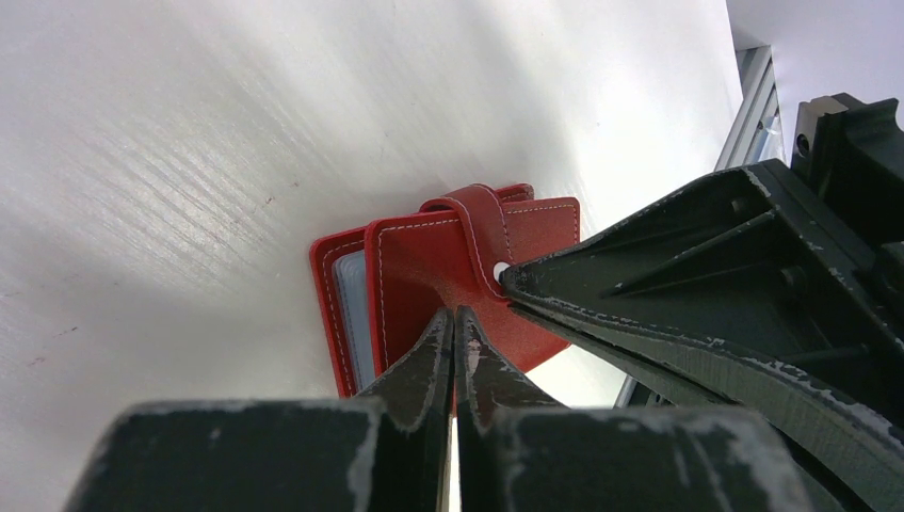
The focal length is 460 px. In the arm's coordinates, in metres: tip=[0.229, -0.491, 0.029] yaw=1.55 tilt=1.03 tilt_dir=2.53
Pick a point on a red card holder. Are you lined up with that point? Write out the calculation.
Red card holder: at (434, 250)
Going straight down, the gripper lands at: (453, 314)
Error right in the picture ~ -0.009 m
Error up in the picture ~ 0.022 m
Picture right, in the arm's axes = (cos(yaw), sin(yaw)) = (cos(1.55), sin(1.55)) = (0.021, 1.000)
Picture up, in the arm's axes = (-sin(yaw), cos(yaw)) = (-1.000, 0.021)
Move = error right * picture right + error up * picture up = -0.009 * (0.021, 1.000) + 0.022 * (-1.000, 0.021) = (-0.022, -0.009) m
Goal = tip + move = (0.229, -0.491) + (-0.022, -0.009) = (0.207, -0.500) m
Length of the move = sqrt((-0.022)**2 + (-0.009)**2) = 0.024 m
Lined up (within 0.02 m)? 0.024 >= 0.02, so no
